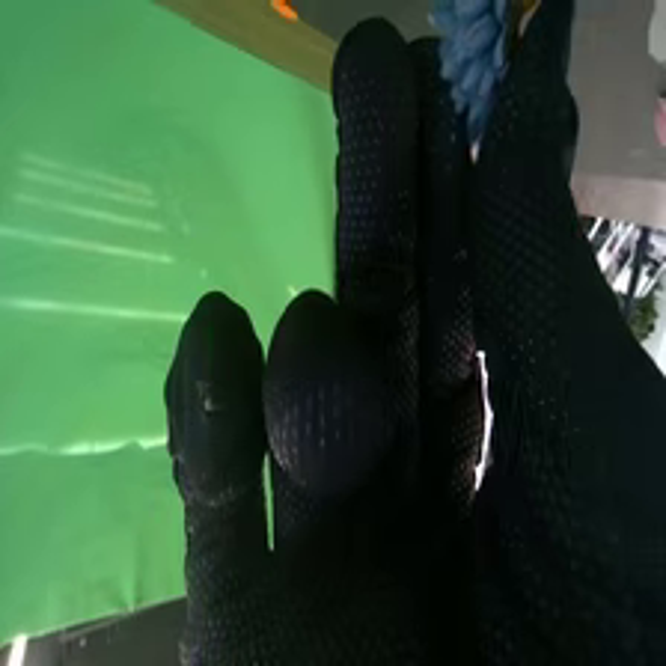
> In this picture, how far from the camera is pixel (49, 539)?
The image puts pixel (49, 539) at a depth of 105.7 centimeters.
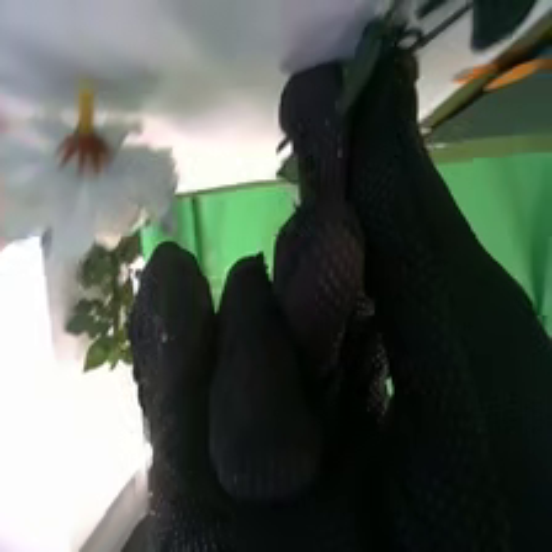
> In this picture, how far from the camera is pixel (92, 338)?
The image puts pixel (92, 338) at a depth of 269.1 centimeters.
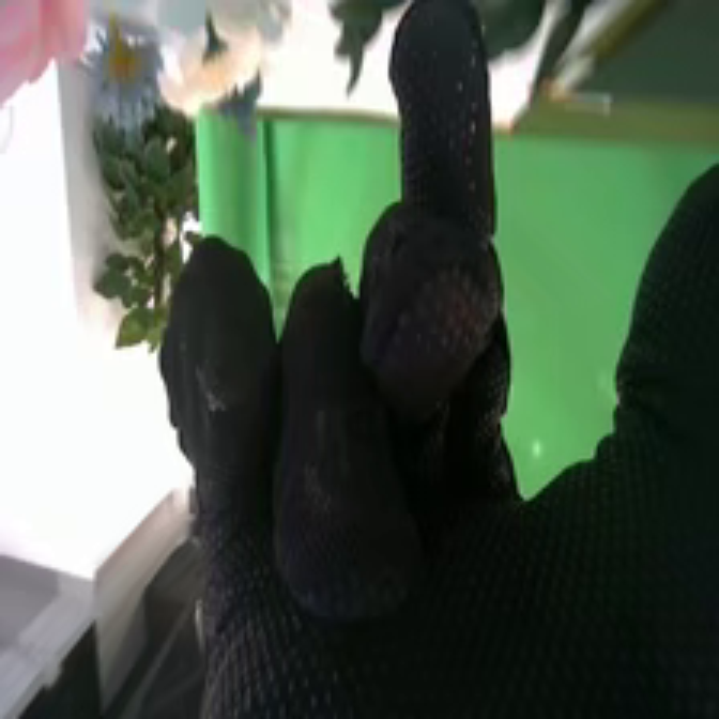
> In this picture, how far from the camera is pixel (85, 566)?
The image puts pixel (85, 566) at a depth of 269.4 centimeters.
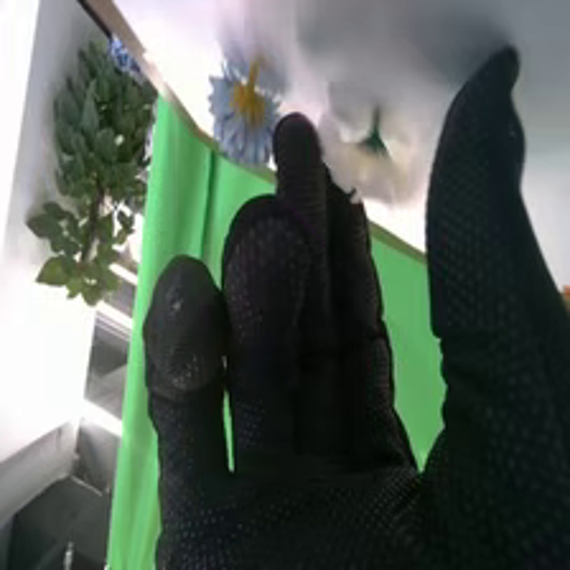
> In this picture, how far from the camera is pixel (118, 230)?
The image puts pixel (118, 230) at a depth of 269.4 centimeters.
